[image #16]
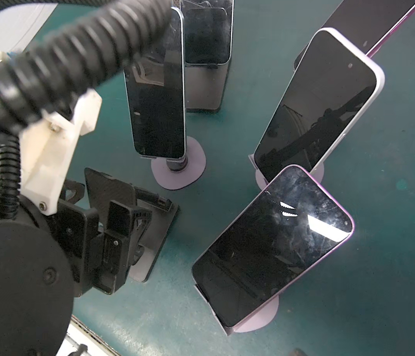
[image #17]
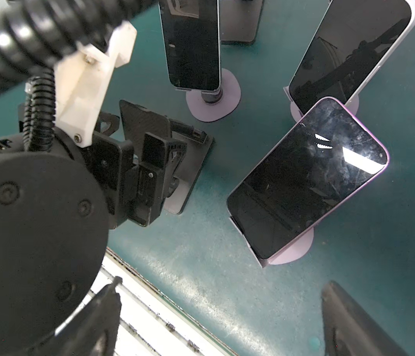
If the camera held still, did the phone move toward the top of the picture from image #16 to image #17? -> Yes
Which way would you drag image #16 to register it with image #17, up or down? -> Up
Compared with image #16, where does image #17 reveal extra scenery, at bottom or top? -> Bottom
